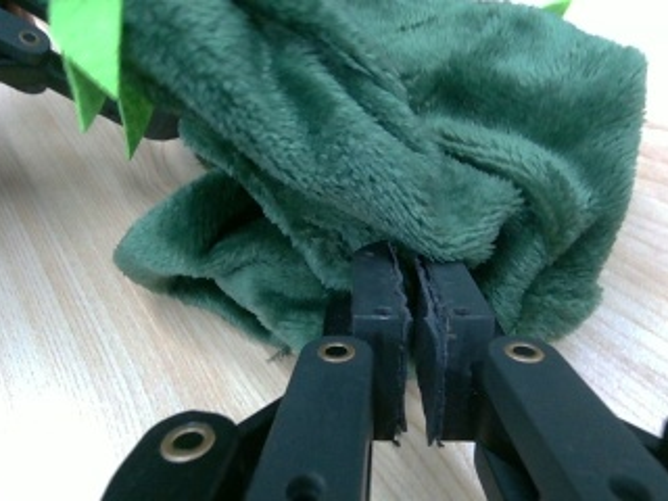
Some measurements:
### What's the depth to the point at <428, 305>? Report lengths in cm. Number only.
8.1

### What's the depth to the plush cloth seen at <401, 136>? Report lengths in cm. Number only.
8.5

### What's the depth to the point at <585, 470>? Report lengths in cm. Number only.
4.5

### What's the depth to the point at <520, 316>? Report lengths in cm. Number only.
10.2

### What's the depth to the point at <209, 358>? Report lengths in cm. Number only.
15.2

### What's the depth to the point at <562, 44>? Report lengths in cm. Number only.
8.6

